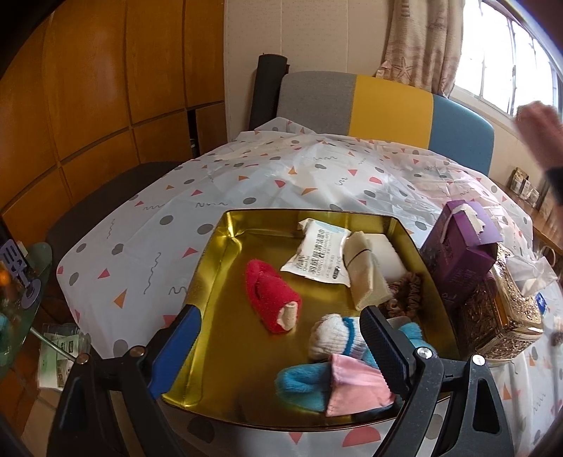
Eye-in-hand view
What's the distance to the gold tin at x=225, y=299 from the camera position? Measure in centimetres. Roughly is fine. Answer: 26
From where this photo was taken, how far away is the counter at x=148, y=225? Measure in centimetres. Roughly is fine. Answer: 39
Judging from the image, how far is the spot at x=175, y=184 from the gold tin at x=225, y=299? Measure in centimetres. Roughly is fine. Answer: 42
Taking the spot at x=267, y=240 as the closer one, how much farther is the spot at x=366, y=176? Measure in centimetres. Roughly is fine. Answer: 17
Need the closer of the spot at x=134, y=261 and the spot at x=169, y=220 to the camera. Answer: spot at x=134, y=261
Which lies at the greater depth: the spot at x=401, y=340 or the spot at x=175, y=184? Answer: spot at x=175, y=184
Could you estimate how far the spot at x=341, y=189 is from the camera? Measure in centimetres. Roughly is fine. Answer: 46
Distance from the counter at x=148, y=225 to the spot at x=341, y=189? Measure in centimetres. Roughly is fine. Answer: 42
